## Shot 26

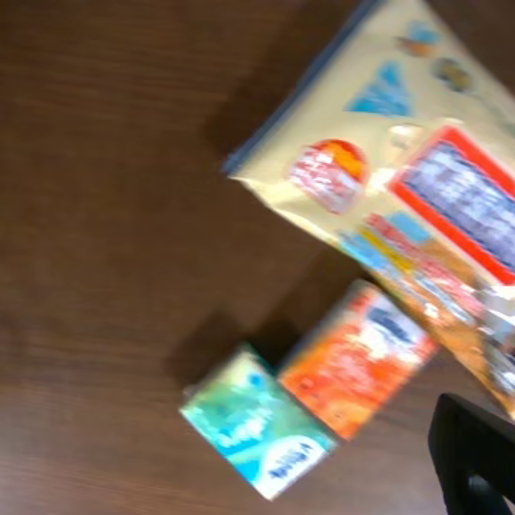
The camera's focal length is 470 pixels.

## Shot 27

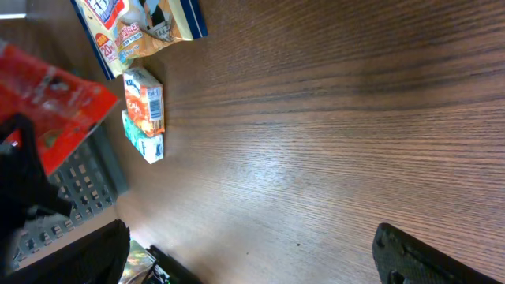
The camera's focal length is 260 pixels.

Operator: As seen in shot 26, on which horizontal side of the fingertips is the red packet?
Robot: right
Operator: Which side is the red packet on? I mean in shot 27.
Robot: left
